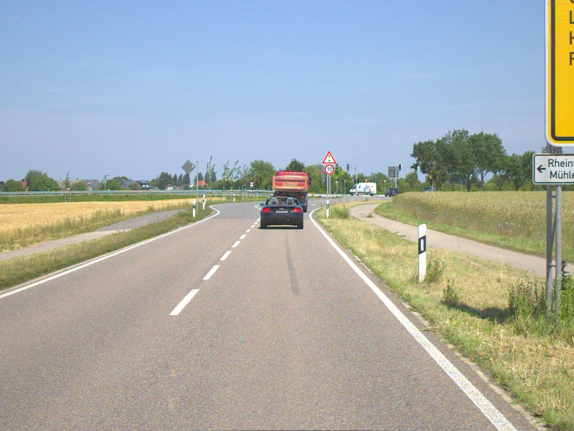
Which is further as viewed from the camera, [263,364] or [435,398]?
[263,364]

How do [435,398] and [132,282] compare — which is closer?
[435,398]

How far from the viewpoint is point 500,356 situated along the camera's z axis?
1120 cm

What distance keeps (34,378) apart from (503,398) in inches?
151

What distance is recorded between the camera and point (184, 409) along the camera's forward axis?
8717 millimetres

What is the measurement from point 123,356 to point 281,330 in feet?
8.70

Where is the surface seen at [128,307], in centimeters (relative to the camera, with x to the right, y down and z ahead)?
(-212, 122, 1644)

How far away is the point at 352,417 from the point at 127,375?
8.45 ft

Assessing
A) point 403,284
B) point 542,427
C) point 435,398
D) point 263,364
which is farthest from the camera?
point 403,284

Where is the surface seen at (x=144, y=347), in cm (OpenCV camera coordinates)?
(-141, 130, 1219)

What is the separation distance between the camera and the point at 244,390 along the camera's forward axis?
31.3 feet

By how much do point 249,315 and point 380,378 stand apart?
517cm

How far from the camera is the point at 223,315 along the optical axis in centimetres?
1529

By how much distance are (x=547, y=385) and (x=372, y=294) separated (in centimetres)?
902

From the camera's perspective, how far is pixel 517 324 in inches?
546

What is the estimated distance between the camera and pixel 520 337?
13.0m

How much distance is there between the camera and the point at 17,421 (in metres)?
8.36

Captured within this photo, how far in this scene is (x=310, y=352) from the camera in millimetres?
11755

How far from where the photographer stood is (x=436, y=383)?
9.97 meters

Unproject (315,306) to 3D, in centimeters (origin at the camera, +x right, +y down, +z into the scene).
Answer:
(38, 121, 1652)

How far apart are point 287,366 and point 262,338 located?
6.68 feet

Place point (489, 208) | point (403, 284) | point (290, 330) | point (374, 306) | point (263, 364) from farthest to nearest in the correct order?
point (489, 208) → point (403, 284) → point (374, 306) → point (290, 330) → point (263, 364)
